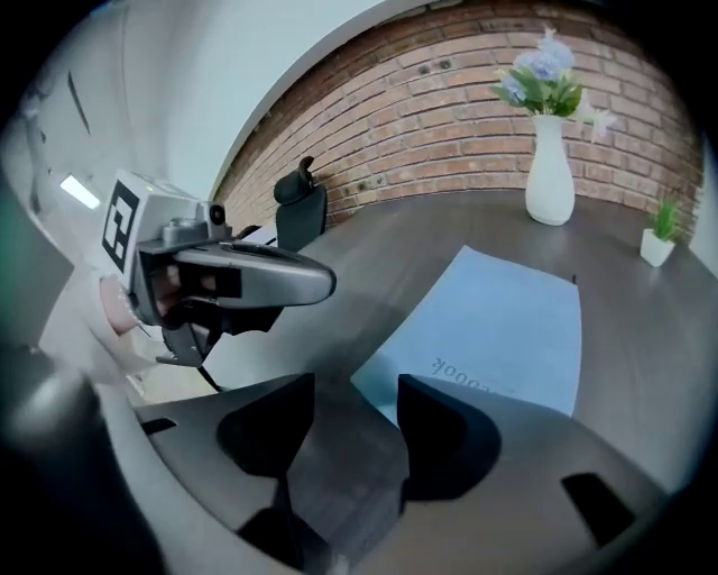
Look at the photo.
The photo places point (393, 211) at a depth of five hundred eighteen millimetres.
In the real scene, point (314, 268) and point (307, 439) are separated by one hundred forty millimetres, point to point.
Point (401, 255) and point (408, 275) are sixty-five millimetres apart.
